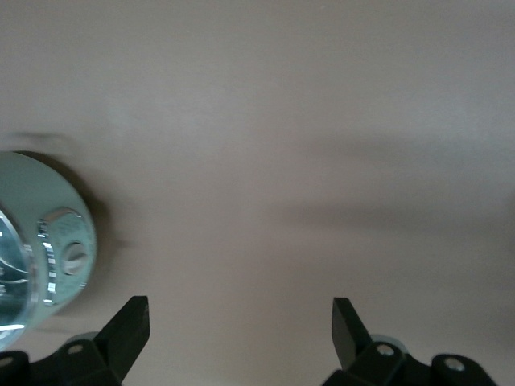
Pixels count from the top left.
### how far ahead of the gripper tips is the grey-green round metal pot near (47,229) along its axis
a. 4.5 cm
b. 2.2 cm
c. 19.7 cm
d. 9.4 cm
c

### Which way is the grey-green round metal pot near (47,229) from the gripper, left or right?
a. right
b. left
b

